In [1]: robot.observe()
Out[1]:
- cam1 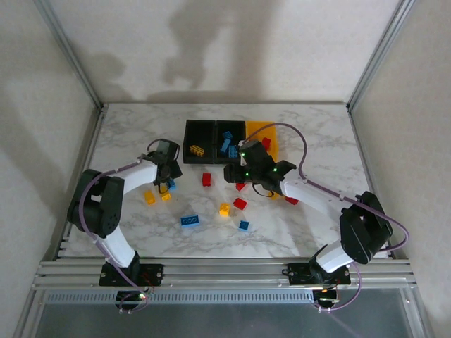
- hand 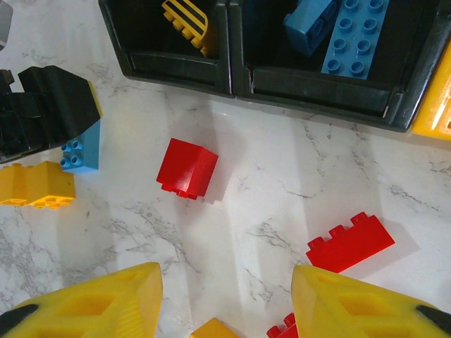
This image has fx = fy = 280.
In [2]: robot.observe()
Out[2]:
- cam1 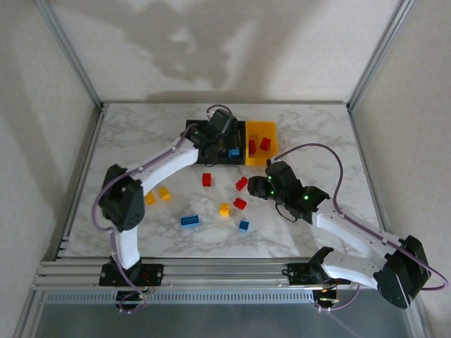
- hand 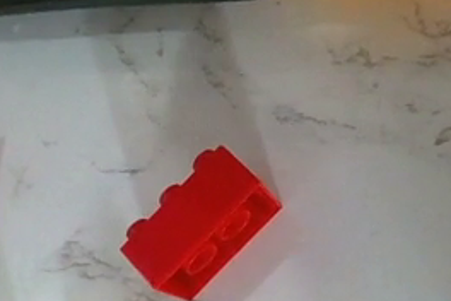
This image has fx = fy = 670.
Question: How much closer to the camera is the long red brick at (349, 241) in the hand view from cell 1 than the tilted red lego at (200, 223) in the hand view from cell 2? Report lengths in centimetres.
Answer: 4.5 centimeters

